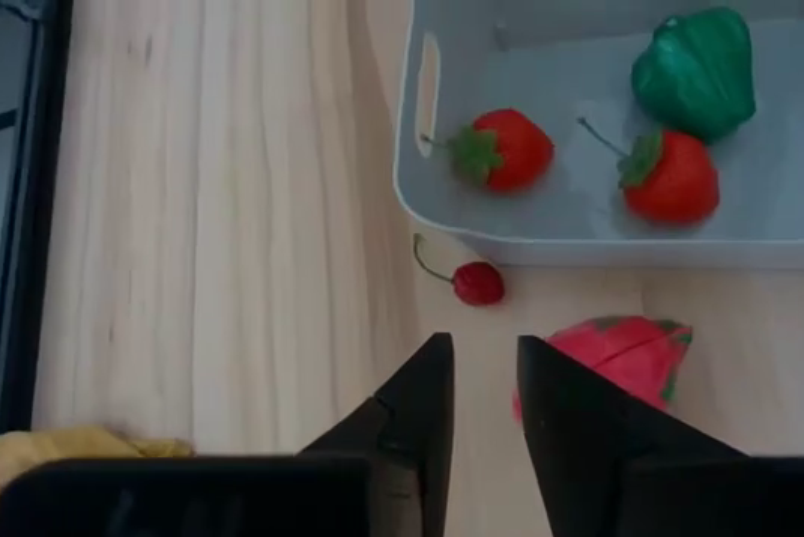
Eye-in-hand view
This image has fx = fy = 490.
To reach the produce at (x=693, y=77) from the image centre, should the gripper move towards or away from the image's left edge?
A: away from
B: towards
A: away from
If this image were split down the middle into two tiles, which tile would hold the produce, left or right?
A: right
B: left
A: right
If the items were listed from top to bottom as they appear in the image, would the produce come after the red cherry at (x=478, y=283)?
A: yes
B: no
B: no
If this photo were turned upside down, which would then appear lower in it: the red cherry at (x=478, y=283) or the produce?
A: the red cherry
B: the produce
B: the produce
